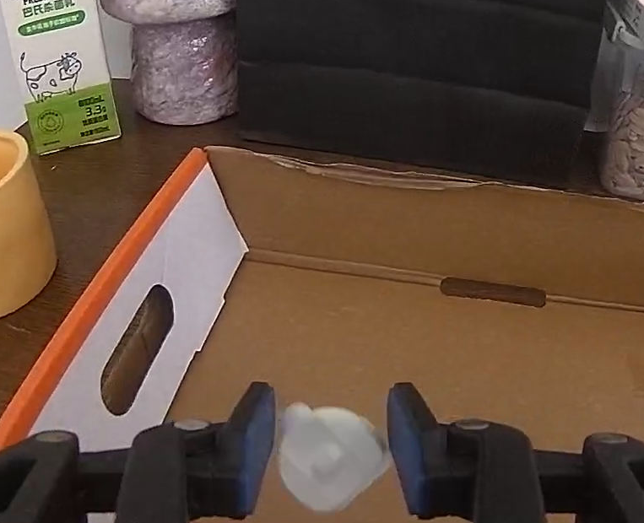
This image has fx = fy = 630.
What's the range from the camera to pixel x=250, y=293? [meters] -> About 0.340 m.
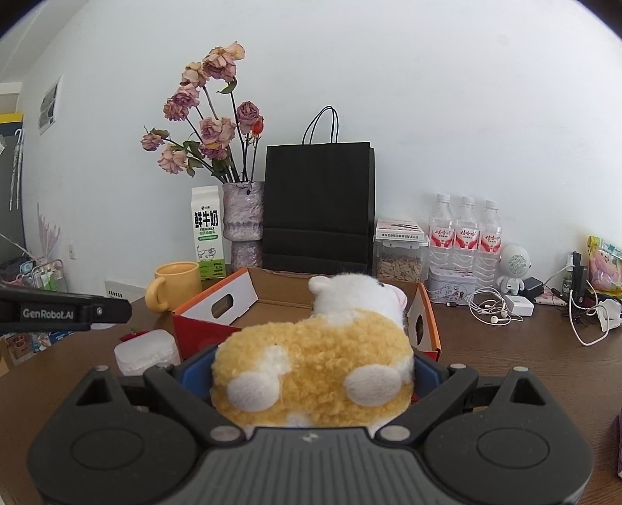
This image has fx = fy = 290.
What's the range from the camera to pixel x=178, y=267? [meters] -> About 0.570 m.
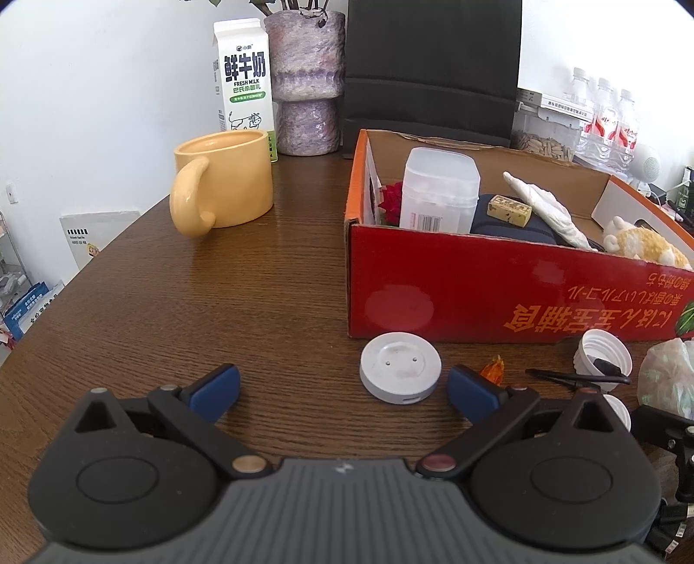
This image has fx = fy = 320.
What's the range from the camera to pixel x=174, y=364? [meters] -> About 0.162 m.
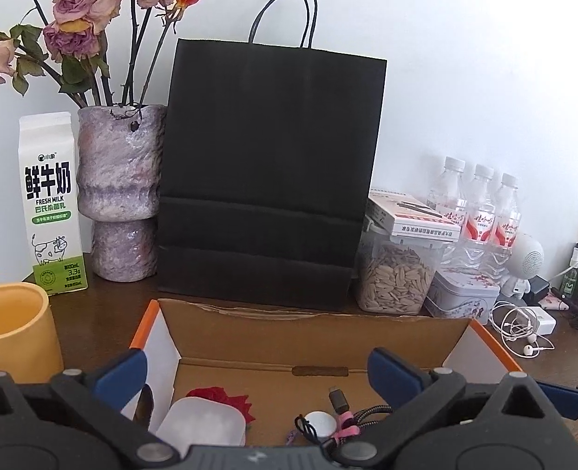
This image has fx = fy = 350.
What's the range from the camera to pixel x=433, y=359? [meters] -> About 0.345 m.
